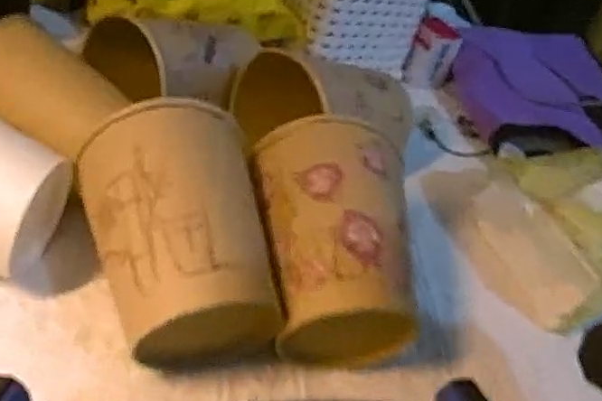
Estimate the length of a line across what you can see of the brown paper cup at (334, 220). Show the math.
True span ≈ 10.1 cm
Opposite edges: (321, 117), (354, 365)
Apparent span = sqrt((354 - 321)^2 + (365 - 117)^2) = 250 px
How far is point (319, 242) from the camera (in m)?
0.195
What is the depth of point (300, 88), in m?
0.271
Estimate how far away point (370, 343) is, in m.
0.205
